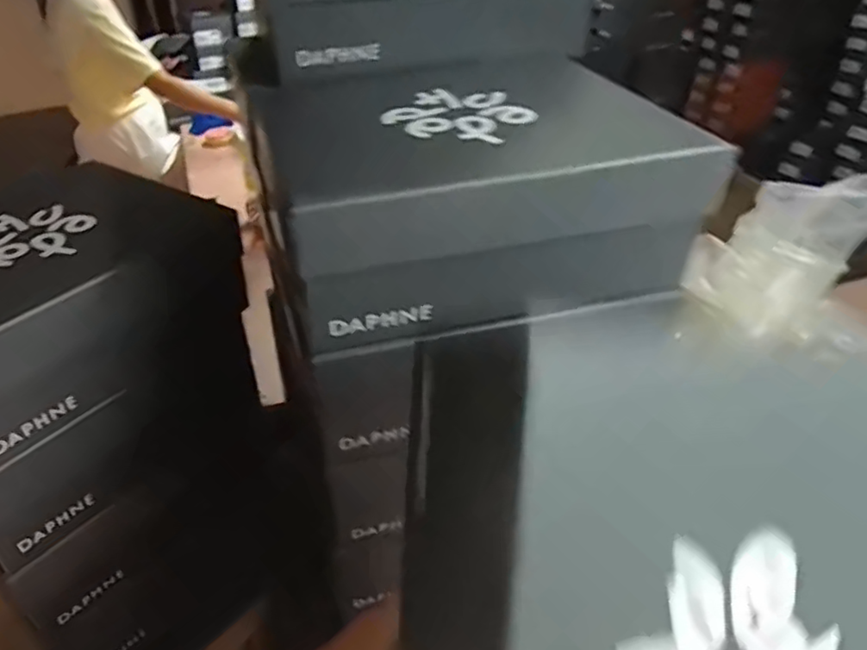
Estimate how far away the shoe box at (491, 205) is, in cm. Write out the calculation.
Edge pixels: (271, 233), (735, 149)
True span ≈ 40.4 cm
Span in the image = √((735 - 271)² + (233 - 149)²) = 472 px
Focal length ≈ 630 px
Distance from the camera = focal length · true span / span in the image = 630 · 40.4 / 472 = 53.9 cm
